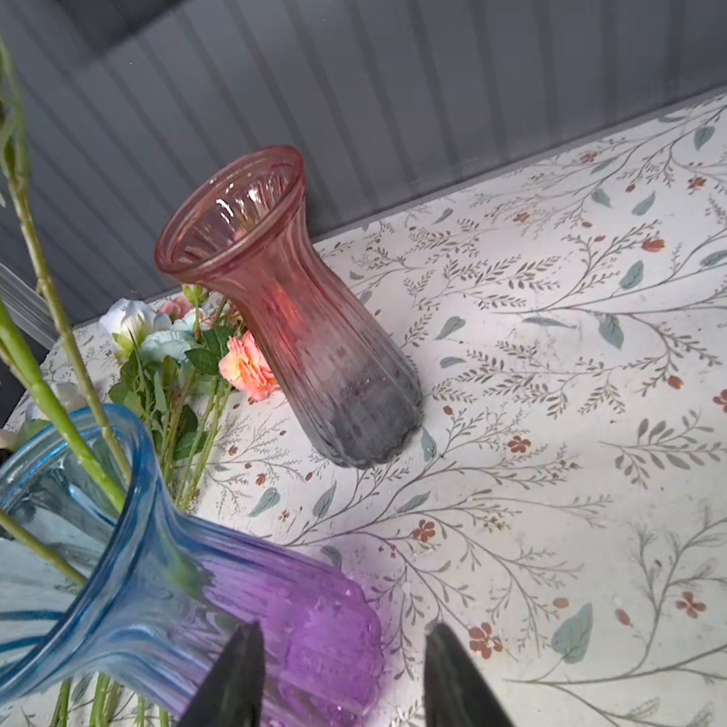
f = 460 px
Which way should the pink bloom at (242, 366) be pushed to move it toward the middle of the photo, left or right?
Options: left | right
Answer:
right
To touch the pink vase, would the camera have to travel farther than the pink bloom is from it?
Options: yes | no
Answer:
no
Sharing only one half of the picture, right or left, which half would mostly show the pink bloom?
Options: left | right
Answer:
left
